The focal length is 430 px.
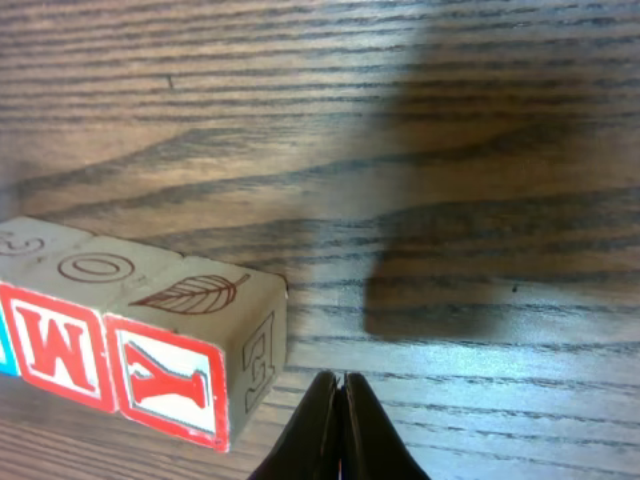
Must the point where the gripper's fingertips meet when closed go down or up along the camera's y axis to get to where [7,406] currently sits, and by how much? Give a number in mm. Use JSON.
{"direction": "down", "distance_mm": 35}

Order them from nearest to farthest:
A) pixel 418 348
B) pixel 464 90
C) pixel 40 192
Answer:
pixel 464 90 < pixel 418 348 < pixel 40 192

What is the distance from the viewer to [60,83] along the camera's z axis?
11.2cm

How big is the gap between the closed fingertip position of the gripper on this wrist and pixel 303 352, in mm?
24

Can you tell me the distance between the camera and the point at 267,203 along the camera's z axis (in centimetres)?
10.4

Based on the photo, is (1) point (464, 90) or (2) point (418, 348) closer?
(1) point (464, 90)

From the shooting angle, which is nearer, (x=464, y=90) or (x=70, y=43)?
(x=464, y=90)

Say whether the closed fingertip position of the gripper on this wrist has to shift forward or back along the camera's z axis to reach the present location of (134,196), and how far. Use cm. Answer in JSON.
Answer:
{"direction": "forward", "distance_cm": 2.3}

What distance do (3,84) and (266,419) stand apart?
12.0cm

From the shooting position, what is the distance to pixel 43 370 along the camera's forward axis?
0.357ft

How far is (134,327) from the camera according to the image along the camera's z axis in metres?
0.092

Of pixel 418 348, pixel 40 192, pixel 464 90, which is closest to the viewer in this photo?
pixel 464 90

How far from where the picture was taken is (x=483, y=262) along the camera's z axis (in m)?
0.091

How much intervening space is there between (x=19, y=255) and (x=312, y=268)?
76mm

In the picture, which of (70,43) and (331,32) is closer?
(331,32)

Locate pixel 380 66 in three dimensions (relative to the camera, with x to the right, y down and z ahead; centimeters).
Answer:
(1.2, -3.4, 8.4)

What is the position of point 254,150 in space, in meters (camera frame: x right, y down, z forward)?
(-0.015, -0.021, 0.100)

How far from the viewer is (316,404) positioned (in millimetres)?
76

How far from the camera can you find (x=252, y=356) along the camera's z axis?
99 mm

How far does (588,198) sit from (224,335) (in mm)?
76

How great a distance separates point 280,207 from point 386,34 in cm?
4.4

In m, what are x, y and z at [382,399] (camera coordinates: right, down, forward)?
(0.017, 0.042, 0.114)

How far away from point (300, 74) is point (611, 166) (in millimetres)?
62

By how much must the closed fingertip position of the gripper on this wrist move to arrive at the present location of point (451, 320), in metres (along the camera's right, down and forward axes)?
(0.027, -0.016, 0.004)

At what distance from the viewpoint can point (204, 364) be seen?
0.088 meters

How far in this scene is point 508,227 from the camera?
3.40 inches
